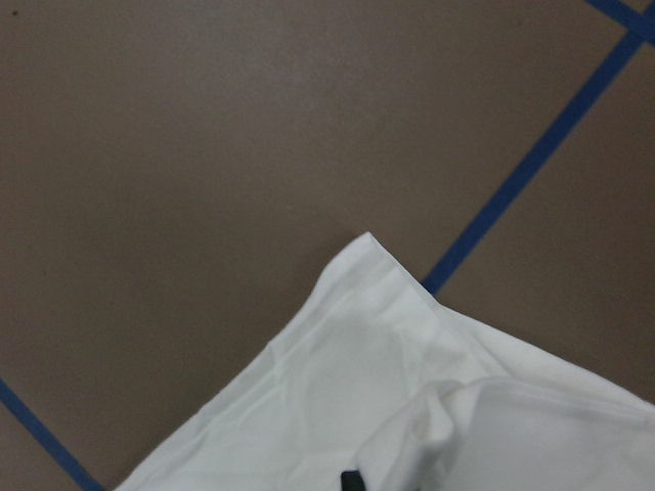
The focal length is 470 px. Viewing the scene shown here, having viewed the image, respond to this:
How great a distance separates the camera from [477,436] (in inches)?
8.95

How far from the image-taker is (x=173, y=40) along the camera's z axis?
0.973 ft

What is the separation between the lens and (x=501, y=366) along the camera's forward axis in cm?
24.2

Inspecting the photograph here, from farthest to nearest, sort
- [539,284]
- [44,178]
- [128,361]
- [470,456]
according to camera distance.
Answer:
[44,178], [128,361], [539,284], [470,456]

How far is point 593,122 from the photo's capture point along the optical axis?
0.248 metres

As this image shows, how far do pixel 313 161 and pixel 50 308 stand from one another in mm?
190

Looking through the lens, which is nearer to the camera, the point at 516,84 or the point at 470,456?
the point at 470,456

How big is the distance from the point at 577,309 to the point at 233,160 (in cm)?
20.7

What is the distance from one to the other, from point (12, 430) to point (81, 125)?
0.647 feet

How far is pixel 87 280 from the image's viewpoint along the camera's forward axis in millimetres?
294

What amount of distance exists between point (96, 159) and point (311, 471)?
0.750 feet

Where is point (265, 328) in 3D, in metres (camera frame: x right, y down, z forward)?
(-0.036, 0.049, 0.270)

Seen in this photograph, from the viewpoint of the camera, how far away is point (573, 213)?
0.809 feet

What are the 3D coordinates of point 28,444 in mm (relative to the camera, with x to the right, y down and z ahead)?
(-186, 124, 292)

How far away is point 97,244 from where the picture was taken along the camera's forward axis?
0.965 ft

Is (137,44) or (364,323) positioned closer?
(364,323)

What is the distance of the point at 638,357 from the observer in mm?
237

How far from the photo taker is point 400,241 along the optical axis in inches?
10.27

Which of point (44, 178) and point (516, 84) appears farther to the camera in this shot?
point (44, 178)

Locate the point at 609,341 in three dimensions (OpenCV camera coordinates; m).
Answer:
(0.142, 0.049, 0.239)

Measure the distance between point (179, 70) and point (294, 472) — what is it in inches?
9.73

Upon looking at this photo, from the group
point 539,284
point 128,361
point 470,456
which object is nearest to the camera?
point 470,456

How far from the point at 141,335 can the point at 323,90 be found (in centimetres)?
18.1
